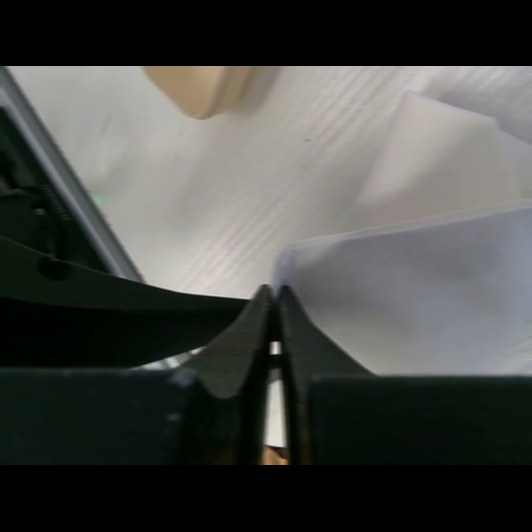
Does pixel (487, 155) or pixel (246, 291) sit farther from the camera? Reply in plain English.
Pixel (246, 291), by depth.

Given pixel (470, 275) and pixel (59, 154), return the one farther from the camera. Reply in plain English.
Pixel (59, 154) is further away.

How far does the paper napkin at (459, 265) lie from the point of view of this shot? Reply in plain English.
119 millimeters or so.

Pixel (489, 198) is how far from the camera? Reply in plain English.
Its depth is about 119 millimeters.

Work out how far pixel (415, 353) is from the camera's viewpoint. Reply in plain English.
Depth: 137 millimeters.

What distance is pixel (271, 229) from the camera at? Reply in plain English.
202 millimeters or so.

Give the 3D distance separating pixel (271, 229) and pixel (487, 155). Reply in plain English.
approx 104 millimeters

